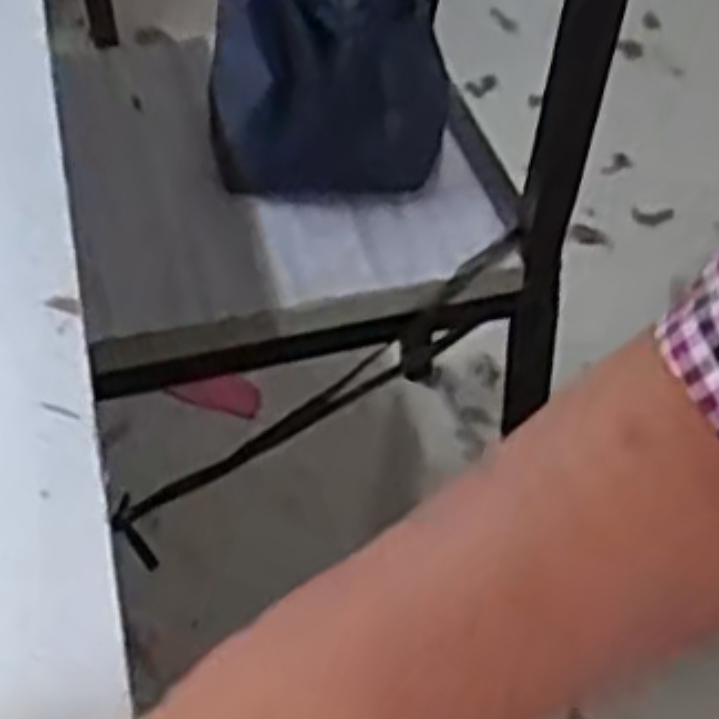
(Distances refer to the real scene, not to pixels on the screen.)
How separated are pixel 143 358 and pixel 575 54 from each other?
343mm

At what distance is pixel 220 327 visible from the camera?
91.3cm

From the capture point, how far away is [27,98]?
22.83 inches

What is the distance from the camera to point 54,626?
0.387 metres

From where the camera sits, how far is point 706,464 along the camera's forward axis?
0.338 meters

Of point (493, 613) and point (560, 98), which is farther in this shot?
point (560, 98)

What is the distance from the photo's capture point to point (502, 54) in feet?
6.165

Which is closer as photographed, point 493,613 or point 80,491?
point 493,613

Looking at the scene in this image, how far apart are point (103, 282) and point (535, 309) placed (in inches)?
12.61

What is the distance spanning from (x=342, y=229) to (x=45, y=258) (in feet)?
1.622

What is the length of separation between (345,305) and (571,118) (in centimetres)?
19.5

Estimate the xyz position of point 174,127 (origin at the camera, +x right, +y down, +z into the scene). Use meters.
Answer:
(-0.152, -0.189, 1.102)

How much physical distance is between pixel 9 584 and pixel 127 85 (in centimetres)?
79.2

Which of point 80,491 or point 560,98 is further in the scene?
point 560,98

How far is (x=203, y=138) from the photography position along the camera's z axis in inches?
42.78

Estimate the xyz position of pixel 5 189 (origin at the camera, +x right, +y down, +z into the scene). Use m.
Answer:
(-0.142, -0.068, 0.535)

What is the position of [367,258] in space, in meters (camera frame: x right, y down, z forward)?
(0.005, -0.072, 0.970)

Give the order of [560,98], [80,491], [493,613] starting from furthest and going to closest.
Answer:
[560,98]
[80,491]
[493,613]

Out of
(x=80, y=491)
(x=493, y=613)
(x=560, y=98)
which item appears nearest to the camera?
(x=493, y=613)

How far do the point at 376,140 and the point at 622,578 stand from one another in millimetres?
723

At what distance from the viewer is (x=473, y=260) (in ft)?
3.189

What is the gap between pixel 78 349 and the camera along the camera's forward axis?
0.467 meters

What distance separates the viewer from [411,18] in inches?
39.57
